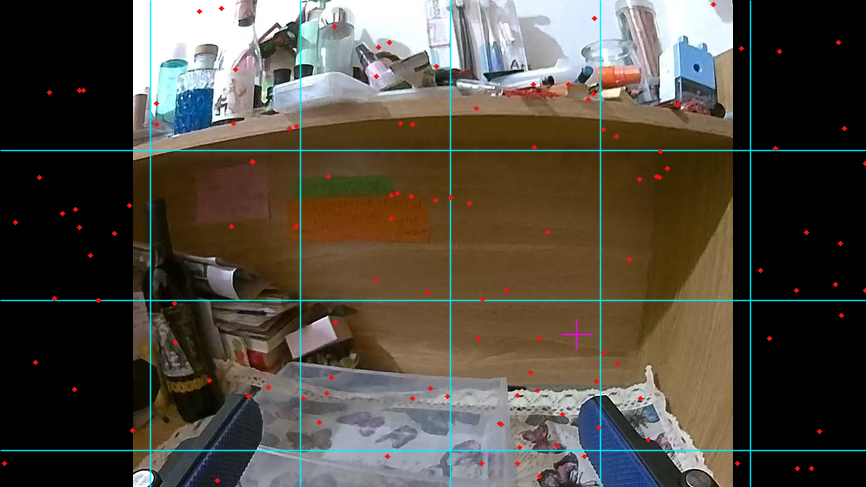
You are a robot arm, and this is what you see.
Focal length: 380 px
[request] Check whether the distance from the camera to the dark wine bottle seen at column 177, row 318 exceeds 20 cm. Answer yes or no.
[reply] Yes
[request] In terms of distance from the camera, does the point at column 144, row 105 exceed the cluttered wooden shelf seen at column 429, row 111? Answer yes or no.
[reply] Yes
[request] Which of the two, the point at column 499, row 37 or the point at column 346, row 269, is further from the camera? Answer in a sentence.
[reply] The point at column 346, row 269 is the more distant one.
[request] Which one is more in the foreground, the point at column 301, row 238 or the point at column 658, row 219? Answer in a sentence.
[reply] The point at column 658, row 219 is in front.
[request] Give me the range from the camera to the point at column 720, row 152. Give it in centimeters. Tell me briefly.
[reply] Estimated at 28.7 cm.
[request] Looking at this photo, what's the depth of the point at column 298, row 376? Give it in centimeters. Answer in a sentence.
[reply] The point at column 298, row 376 sits about 41.2 cm away.
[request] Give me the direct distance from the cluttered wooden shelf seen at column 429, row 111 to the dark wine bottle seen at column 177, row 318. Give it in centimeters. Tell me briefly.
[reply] Just about 36.1 cm.
